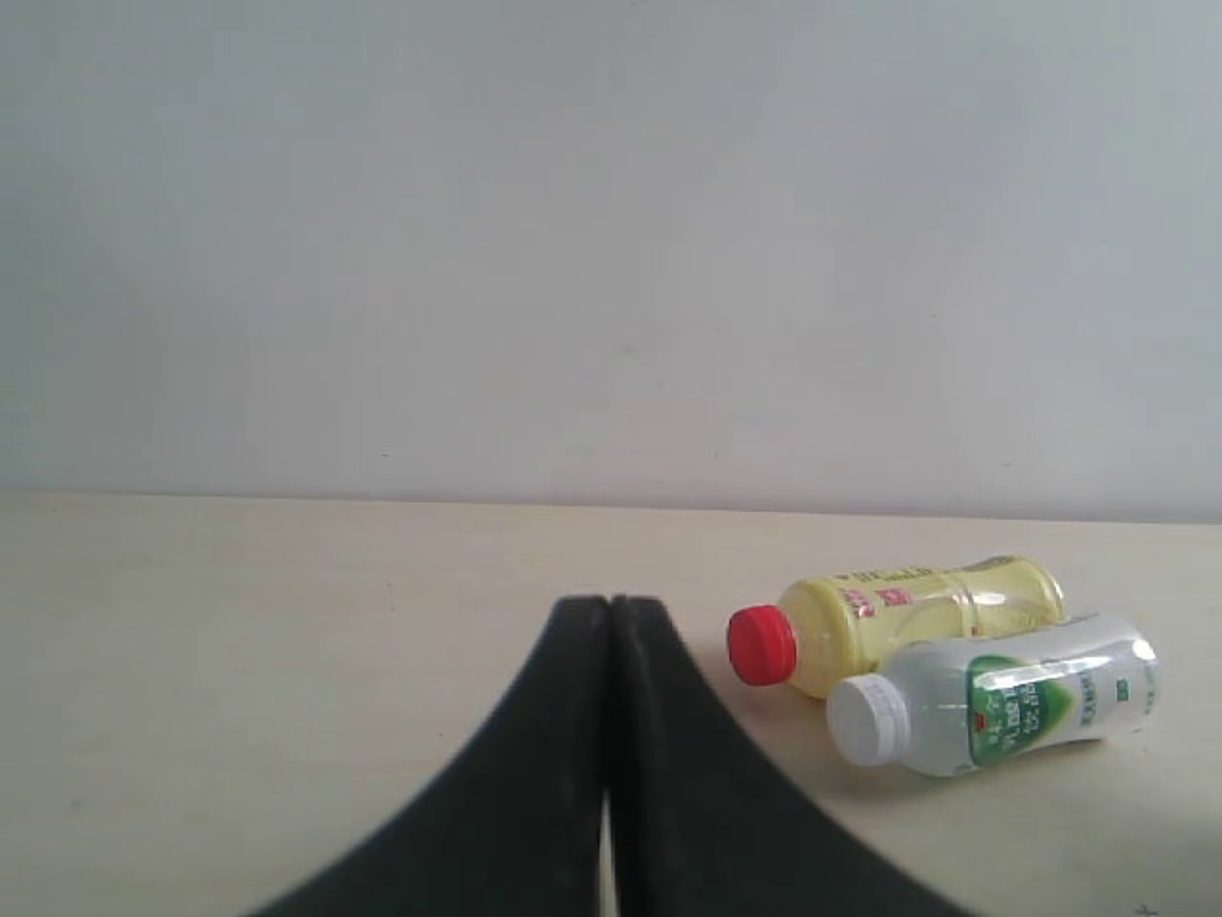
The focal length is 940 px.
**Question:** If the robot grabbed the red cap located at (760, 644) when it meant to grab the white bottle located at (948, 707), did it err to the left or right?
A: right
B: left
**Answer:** B

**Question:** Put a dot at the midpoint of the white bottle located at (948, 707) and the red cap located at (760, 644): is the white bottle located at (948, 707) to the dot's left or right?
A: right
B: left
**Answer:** A

